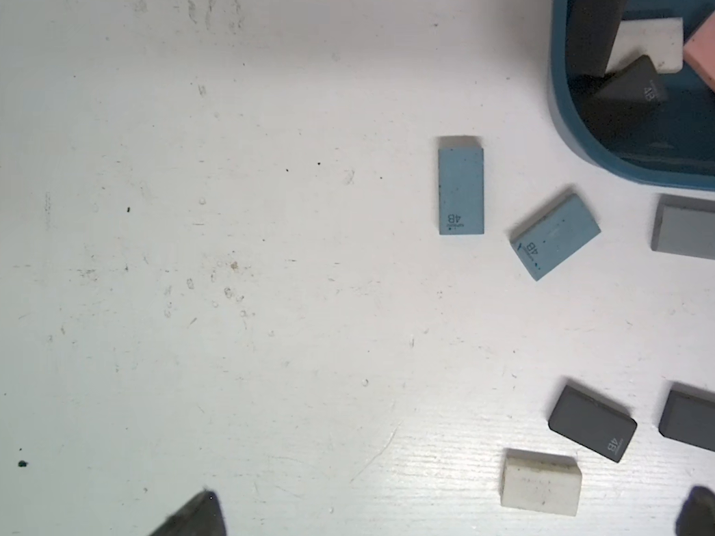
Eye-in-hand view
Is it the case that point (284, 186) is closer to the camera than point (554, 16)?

no

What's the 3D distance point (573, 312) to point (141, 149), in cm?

25.8 cm

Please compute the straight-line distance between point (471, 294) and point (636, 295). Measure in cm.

9.5 cm

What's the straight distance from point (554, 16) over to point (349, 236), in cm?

14.9 cm

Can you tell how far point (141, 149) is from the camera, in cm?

28.7 cm

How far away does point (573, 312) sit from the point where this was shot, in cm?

24.6 cm

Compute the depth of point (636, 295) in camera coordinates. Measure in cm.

23.7 cm

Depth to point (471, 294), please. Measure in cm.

25.7 cm

